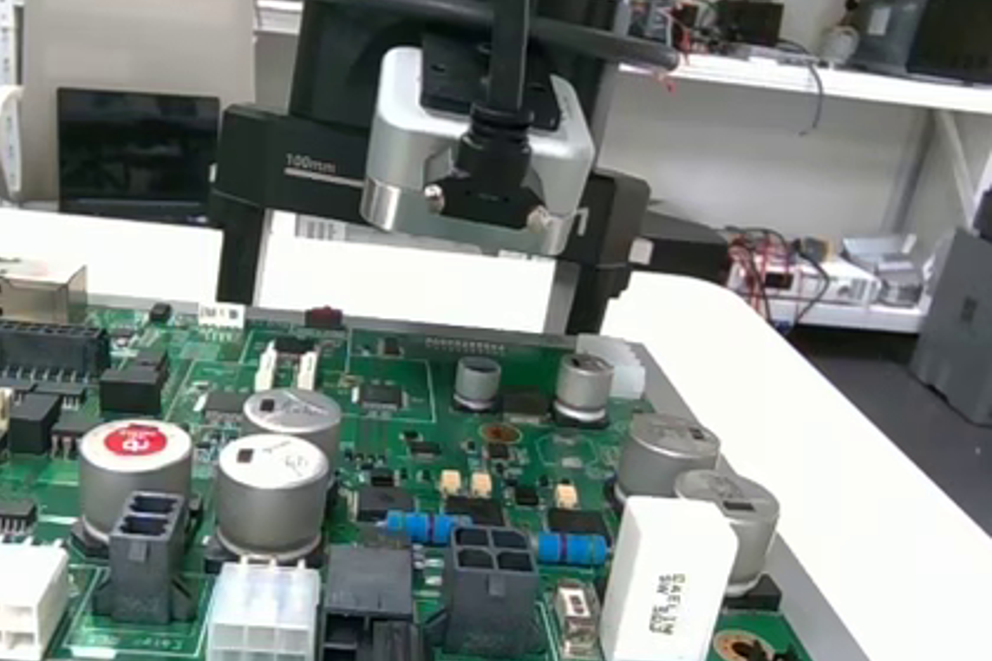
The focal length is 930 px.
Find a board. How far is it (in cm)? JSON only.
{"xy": [423, 376], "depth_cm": 23.8}
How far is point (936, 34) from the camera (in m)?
2.501
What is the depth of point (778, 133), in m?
2.865
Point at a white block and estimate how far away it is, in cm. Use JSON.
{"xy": [667, 586], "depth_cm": 13.4}
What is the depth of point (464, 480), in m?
0.190
